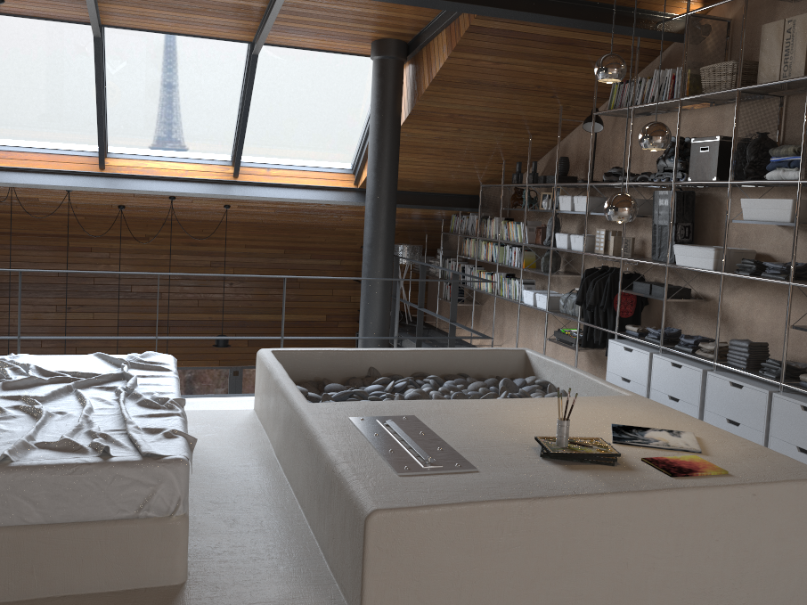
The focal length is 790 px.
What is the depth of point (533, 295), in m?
7.55
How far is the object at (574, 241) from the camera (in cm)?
704.4
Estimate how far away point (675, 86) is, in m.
5.67
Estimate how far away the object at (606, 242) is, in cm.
654.3
